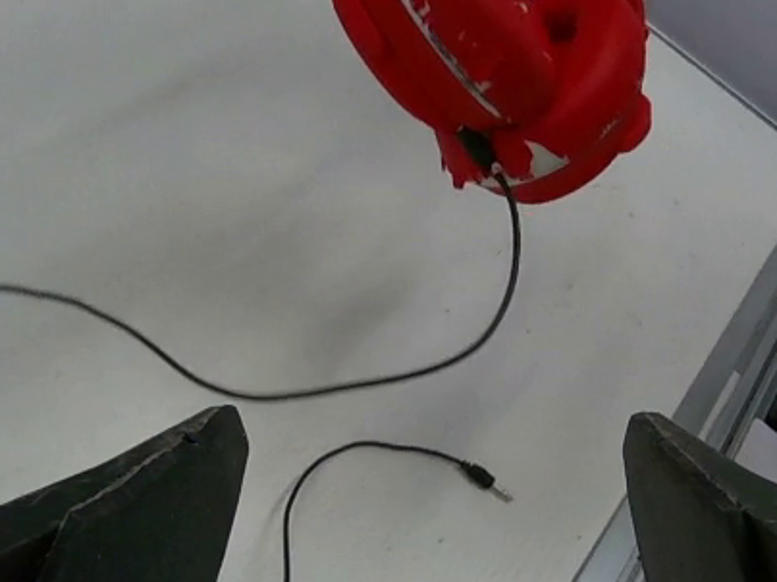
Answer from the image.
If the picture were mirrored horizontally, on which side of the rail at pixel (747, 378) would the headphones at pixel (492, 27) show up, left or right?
right

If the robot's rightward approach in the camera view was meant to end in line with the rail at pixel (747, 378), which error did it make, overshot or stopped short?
stopped short

